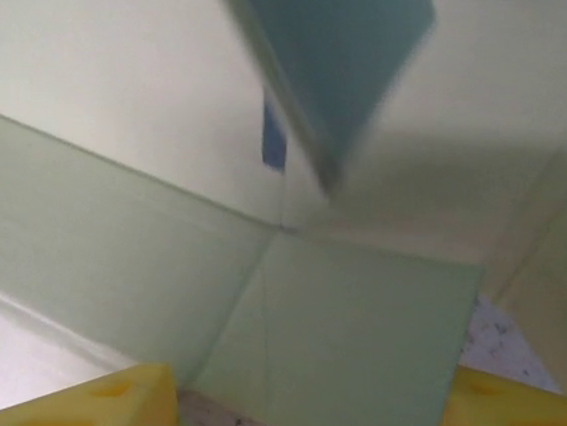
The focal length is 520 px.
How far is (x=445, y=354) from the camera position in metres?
0.082

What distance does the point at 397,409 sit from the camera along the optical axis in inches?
3.10

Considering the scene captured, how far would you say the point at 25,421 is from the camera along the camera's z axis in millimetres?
72

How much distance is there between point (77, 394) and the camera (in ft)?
0.260

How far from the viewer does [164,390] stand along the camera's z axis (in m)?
0.088

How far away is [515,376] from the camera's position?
0.112m

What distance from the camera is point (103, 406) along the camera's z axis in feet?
0.247
